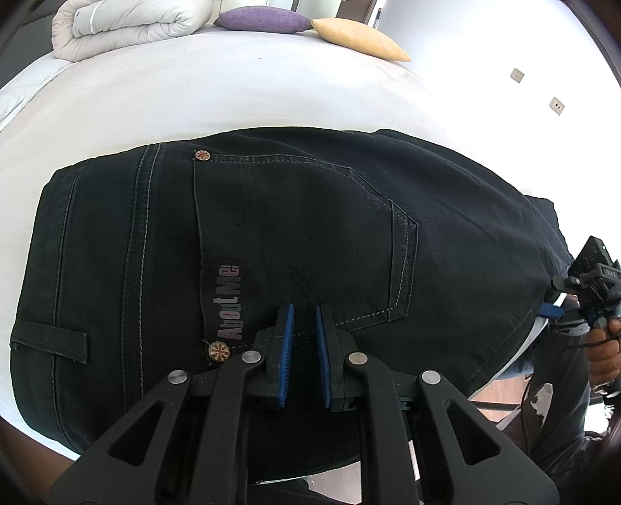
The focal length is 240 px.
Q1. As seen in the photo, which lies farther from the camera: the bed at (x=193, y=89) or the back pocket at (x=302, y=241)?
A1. The bed, I'd say.

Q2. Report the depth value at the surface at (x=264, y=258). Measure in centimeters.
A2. 12.2 cm from the camera.

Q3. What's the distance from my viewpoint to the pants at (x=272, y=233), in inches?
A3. The pants at (x=272, y=233) sits about 5.0 in away.

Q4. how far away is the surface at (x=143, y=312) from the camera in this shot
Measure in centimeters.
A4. 9.3 cm or so.

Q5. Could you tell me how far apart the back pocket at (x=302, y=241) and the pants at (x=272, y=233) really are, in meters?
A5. My estimate is 0.017 m.

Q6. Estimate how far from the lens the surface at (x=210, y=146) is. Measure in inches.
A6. 5.8 in, roughly.

